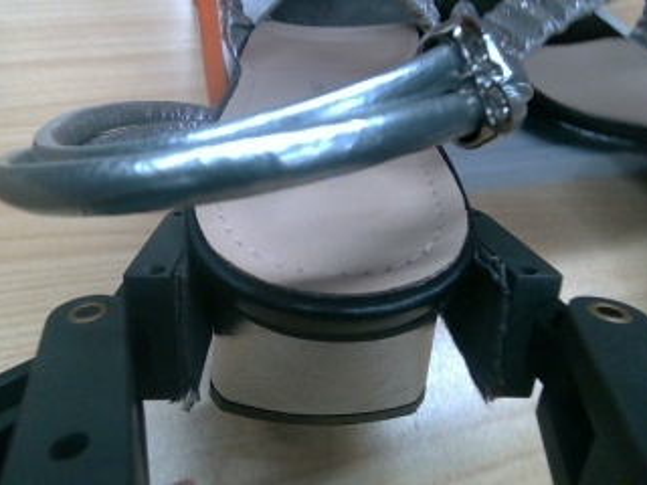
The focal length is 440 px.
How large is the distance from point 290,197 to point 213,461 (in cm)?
7.7

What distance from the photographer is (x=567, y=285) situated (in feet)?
0.542

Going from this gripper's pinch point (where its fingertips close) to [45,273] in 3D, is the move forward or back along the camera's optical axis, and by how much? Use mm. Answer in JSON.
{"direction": "forward", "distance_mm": 30}

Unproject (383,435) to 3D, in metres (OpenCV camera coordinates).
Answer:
(0.017, 0.055, 0.127)

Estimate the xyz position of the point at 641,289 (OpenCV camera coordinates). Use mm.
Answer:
(117, 17, 168)

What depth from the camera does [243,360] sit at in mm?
85

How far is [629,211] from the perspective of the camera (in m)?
0.192

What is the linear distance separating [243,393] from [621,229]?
171 millimetres

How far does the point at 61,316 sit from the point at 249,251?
3.3 cm

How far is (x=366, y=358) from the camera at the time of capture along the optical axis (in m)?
0.083

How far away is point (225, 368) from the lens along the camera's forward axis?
8.9 cm

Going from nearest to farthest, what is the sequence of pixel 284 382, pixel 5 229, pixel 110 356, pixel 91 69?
pixel 110 356 < pixel 284 382 < pixel 5 229 < pixel 91 69

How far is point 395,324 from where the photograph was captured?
80mm

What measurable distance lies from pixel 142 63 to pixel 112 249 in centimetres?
11.3

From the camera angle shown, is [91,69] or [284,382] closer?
[284,382]

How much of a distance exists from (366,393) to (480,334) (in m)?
0.025

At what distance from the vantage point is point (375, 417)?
0.298 feet

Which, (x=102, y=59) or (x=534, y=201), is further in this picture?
(x=102, y=59)

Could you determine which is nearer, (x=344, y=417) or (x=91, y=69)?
(x=344, y=417)

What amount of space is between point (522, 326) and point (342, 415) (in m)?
0.038

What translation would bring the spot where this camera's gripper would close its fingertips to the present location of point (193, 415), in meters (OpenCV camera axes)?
(-0.040, 0.048, 0.011)

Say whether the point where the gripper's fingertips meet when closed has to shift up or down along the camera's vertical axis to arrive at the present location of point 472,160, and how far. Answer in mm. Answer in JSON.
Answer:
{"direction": "up", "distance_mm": 36}

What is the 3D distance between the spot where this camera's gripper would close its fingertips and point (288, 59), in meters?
0.059

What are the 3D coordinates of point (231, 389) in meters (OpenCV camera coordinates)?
(-0.019, 0.030, 0.089)

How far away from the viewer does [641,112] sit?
18.0 centimetres

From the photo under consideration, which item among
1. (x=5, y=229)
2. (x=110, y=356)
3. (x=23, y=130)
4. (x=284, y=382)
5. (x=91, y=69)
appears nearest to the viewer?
(x=110, y=356)

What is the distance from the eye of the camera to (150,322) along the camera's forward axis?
0.075 meters
